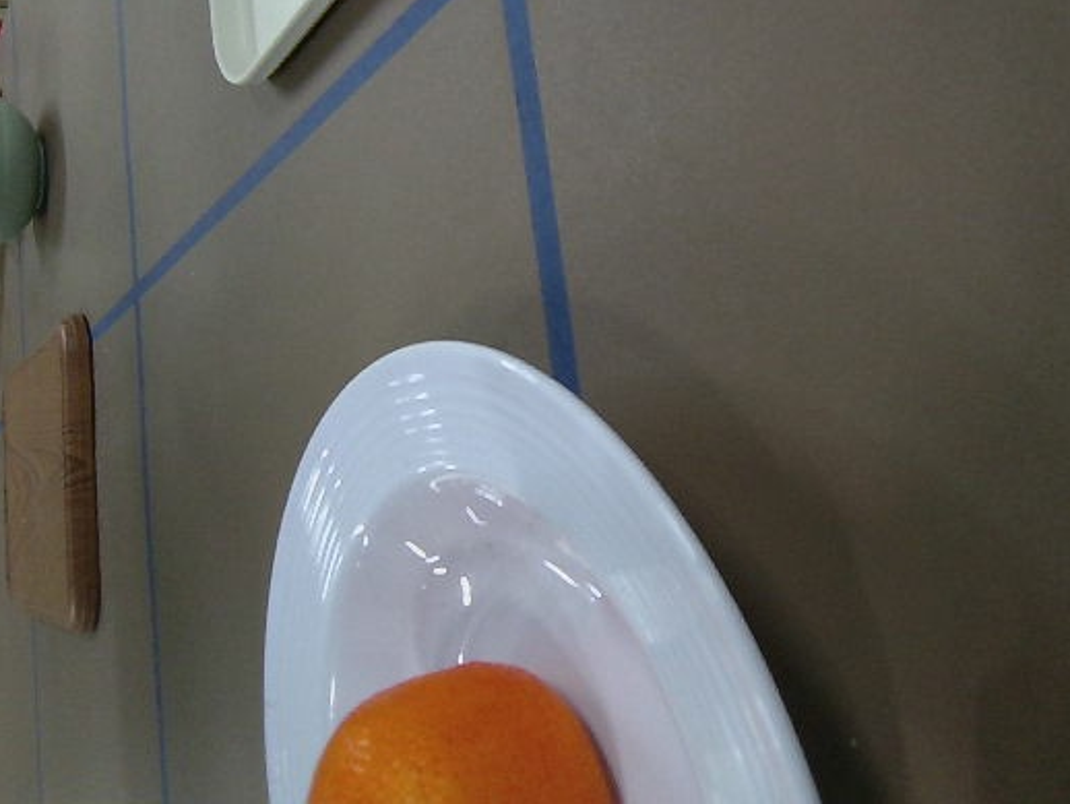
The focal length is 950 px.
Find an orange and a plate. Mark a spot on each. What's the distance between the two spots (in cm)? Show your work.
Orange: pixel (478, 732), depth ~ 20.3 cm
Plate: pixel (474, 519), depth ~ 22.6 cm
Gap across the image ~ 4.0 cm
Depth gap = 22.6 - 20.3 = 2.3 cm
Distance = sqrt(gap across the image**2 + depth gap**2) = sqrt(4.0**2 + 2.3**2) = 4.6 cm
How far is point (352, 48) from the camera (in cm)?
33.4
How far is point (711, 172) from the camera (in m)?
0.200
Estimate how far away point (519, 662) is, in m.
0.231
